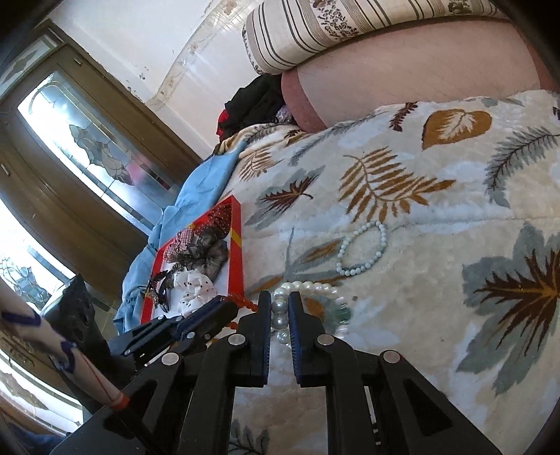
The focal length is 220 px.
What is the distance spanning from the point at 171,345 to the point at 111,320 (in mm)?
1154

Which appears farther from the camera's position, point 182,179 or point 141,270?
point 182,179

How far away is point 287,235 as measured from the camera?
11.72 inches

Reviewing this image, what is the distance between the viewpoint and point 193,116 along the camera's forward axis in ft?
3.464

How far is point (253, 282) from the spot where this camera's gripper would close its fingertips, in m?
0.167

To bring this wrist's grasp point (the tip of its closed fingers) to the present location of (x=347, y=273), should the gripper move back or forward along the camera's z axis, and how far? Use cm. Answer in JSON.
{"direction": "forward", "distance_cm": 8.5}

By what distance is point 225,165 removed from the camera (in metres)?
0.631

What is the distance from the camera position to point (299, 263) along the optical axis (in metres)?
0.259

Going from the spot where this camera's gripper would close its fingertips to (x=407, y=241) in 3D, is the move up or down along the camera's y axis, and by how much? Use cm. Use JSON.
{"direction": "up", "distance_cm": 3.7}

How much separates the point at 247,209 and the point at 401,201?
29.8 centimetres

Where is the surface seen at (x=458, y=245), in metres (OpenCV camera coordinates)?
(0.169, 0.004, 0.147)

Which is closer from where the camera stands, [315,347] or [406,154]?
[315,347]

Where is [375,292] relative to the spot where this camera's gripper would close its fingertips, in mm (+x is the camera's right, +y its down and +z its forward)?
(92, 12, 54)

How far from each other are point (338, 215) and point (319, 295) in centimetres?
16.5

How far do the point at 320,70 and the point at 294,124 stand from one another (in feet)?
0.722

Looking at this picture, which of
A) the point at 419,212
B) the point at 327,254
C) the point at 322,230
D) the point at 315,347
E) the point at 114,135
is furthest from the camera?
the point at 114,135

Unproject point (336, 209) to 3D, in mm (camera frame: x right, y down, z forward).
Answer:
(79, -42, 274)

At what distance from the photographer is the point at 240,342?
0.238 feet

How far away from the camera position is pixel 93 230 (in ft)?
2.710

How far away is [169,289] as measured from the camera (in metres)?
0.414

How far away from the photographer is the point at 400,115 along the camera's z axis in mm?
312

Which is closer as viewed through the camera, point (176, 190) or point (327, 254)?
point (327, 254)

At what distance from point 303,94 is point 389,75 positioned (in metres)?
0.233

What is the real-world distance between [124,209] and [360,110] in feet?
3.880

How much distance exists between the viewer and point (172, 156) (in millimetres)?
1138

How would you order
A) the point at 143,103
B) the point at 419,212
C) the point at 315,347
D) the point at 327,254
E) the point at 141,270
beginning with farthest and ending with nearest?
the point at 143,103 → the point at 141,270 → the point at 327,254 → the point at 419,212 → the point at 315,347

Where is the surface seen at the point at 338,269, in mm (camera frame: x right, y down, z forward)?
(66, 30, 223)
